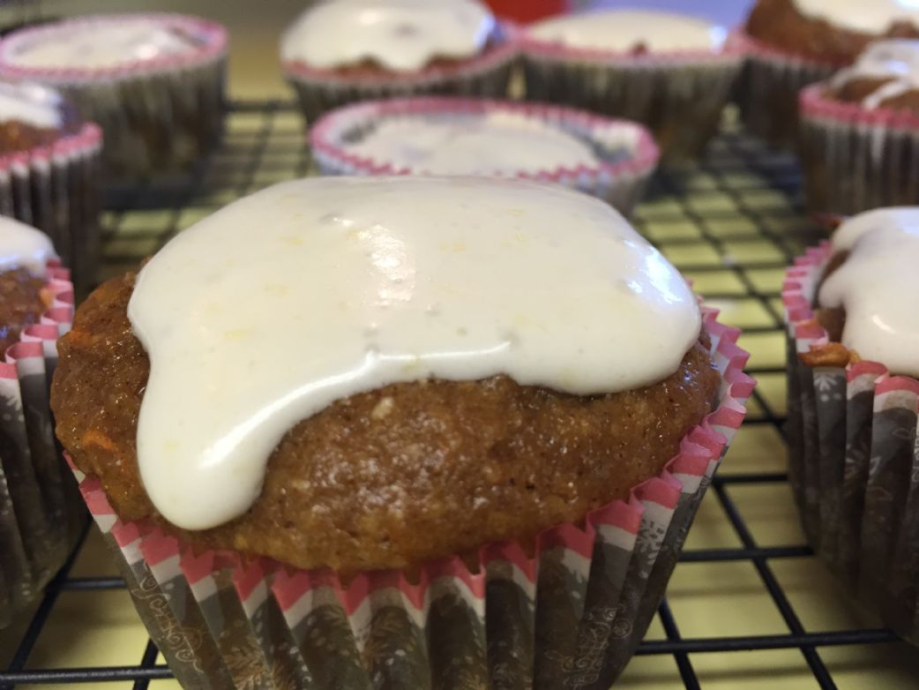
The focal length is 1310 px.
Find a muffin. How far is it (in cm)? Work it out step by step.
Pixel: (489, 145)
Edge pixels: (312, 131), (657, 155)
Size in the image = sqrt((657 - 312)^2 + (155 - 131)^2) = 346 px
Actual size ≈ 7.0 cm
Depth = focal length * actual size / size in the image = 1310 * 7.0 / 346 = 26.5 cm
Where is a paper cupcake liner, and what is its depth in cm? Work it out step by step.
Pixel: (574, 123)
Edge pixels: (315, 125), (657, 158)
Size in the image = sqrt((657 - 315)^2 + (158 - 125)^2) = 344 px
Actual size ≈ 7.1 cm
Depth = focal length * actual size / size in the image = 1310 * 7.1 / 344 = 27.0 cm
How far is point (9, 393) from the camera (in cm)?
18.6
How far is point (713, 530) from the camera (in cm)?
20.8
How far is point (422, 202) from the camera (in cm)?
18.1
